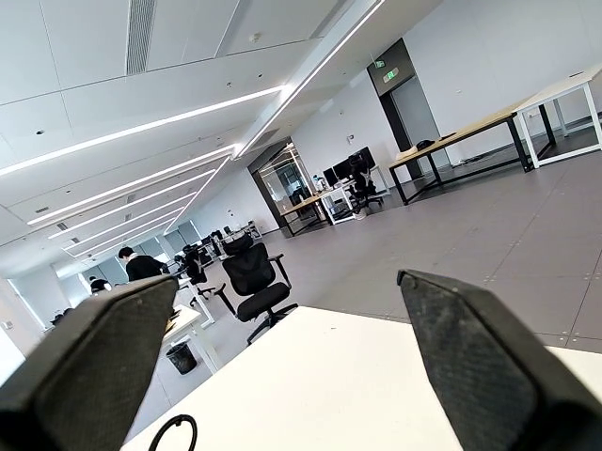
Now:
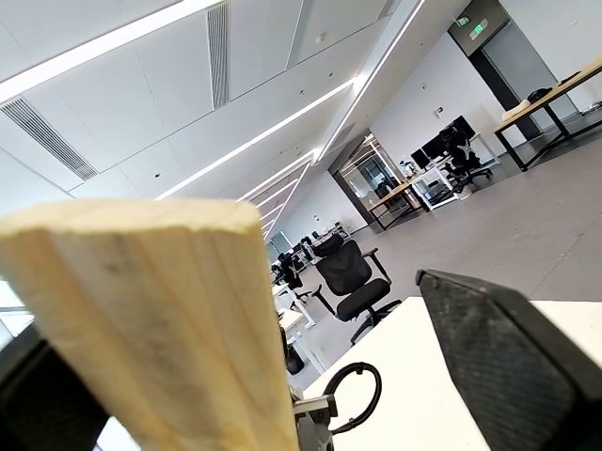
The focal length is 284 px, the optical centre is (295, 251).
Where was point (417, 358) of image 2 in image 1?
[296, 361]
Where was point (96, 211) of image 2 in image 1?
out of view
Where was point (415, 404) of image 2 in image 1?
[287, 402]
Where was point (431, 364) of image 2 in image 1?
[306, 367]
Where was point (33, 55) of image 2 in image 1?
out of view
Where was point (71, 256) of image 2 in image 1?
out of view
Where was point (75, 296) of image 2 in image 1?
out of view
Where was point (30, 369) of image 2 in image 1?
on the gripper
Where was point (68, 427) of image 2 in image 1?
on the gripper
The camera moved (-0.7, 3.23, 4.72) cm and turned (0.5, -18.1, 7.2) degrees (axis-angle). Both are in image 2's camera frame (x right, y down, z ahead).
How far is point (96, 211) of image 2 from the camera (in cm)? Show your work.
In image 1: out of view, so can't triangulate
Depth by eye ≈ 6.3 cm
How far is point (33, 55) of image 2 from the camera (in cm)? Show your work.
In image 1: out of view, so can't triangulate
Depth by eye ≈ 146.2 cm
